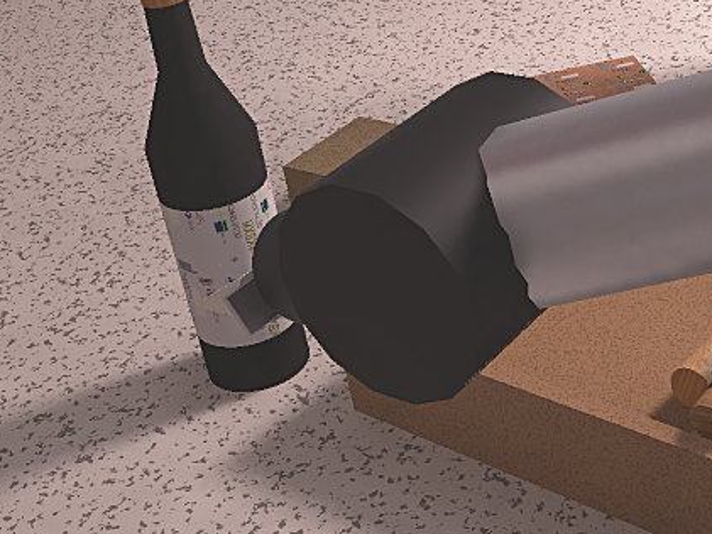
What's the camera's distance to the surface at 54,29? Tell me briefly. Estimated at 178.0 cm.
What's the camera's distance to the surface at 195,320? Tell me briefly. Estimated at 102.2 cm.
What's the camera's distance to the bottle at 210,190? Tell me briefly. Estimated at 94.9 cm.
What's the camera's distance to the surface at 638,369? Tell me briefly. Estimated at 96.4 cm.
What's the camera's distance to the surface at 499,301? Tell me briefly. Estimated at 50.7 cm.
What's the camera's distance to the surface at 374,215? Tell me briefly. Estimated at 50.4 cm.
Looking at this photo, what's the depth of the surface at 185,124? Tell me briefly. Somewhere near 93.6 cm.
